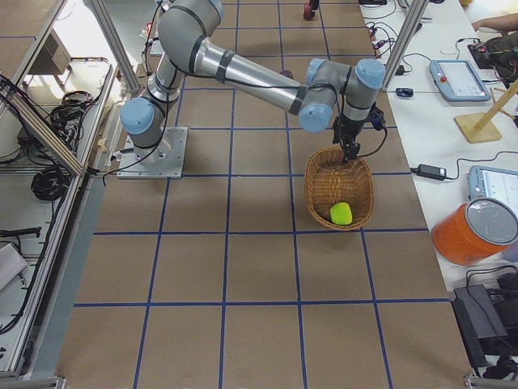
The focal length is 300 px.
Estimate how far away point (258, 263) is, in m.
1.009
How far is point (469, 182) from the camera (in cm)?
120.8
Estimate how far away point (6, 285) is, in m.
1.591
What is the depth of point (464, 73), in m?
1.540
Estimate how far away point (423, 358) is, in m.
0.867
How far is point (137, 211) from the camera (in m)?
1.110
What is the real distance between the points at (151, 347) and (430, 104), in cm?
157.9
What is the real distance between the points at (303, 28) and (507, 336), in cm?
161.1
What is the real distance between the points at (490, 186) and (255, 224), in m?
0.958
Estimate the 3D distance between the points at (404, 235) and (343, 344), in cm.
43.1
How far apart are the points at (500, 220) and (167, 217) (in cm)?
110.6
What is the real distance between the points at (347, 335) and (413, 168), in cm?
75.8
